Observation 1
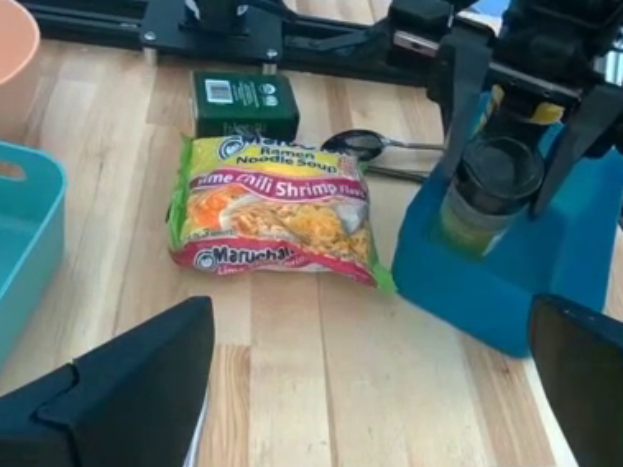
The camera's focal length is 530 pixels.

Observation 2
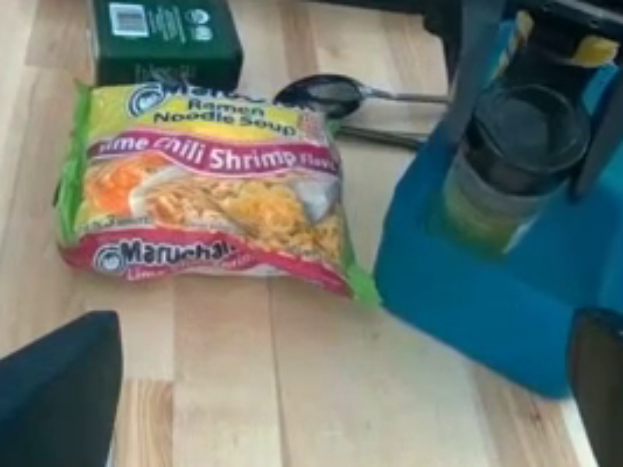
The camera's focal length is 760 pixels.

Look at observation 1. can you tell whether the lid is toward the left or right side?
right
